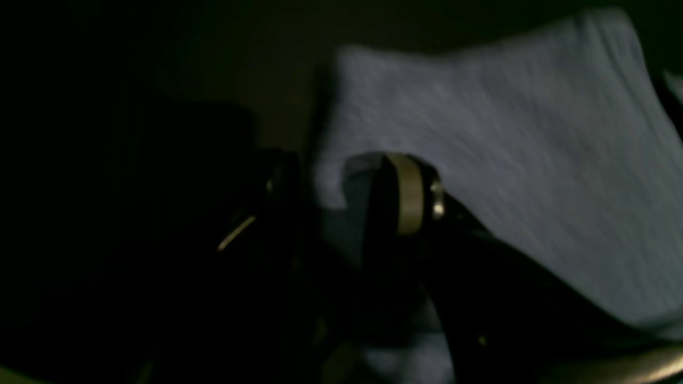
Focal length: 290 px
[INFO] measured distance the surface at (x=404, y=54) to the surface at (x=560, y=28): 9.4 cm
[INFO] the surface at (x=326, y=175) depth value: 12.5 cm
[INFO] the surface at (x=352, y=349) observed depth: 11.8 cm
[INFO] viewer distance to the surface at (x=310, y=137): 12.8 cm
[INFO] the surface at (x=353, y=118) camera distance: 13.2 cm
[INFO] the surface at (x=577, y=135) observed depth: 14.9 cm
